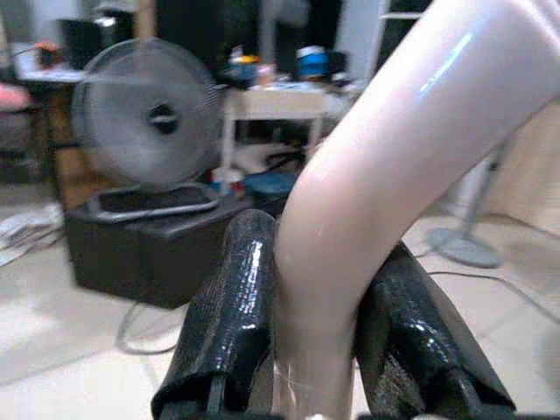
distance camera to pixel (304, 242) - 6.5 cm
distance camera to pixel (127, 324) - 102.5 cm
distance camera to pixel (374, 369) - 6.5 cm
